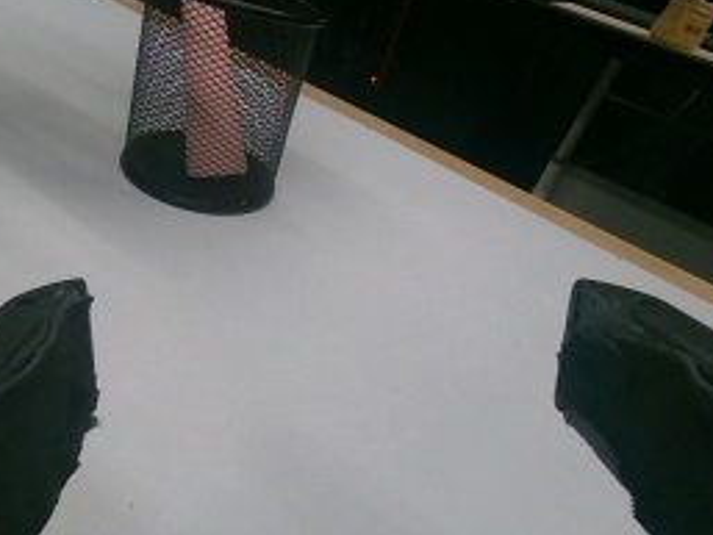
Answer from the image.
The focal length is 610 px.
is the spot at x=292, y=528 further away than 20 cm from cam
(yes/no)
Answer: no
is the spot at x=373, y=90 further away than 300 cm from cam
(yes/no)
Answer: no
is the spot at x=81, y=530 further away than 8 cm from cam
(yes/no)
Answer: yes
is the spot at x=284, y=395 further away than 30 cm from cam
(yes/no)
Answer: no
